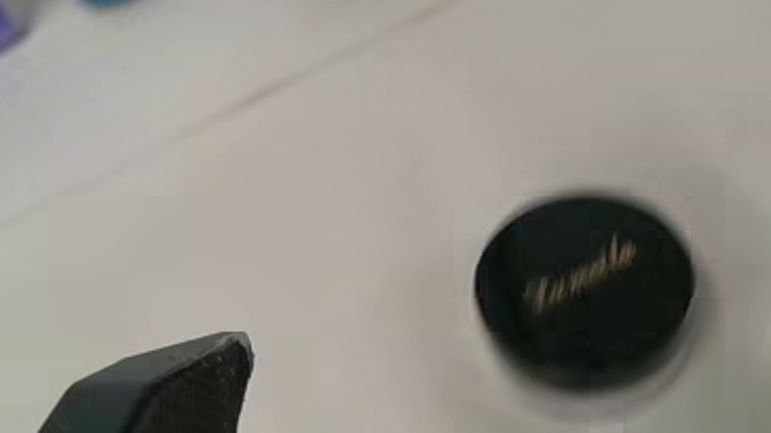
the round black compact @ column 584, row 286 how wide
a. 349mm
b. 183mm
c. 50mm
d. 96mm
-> c
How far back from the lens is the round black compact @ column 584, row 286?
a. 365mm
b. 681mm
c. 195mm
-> c
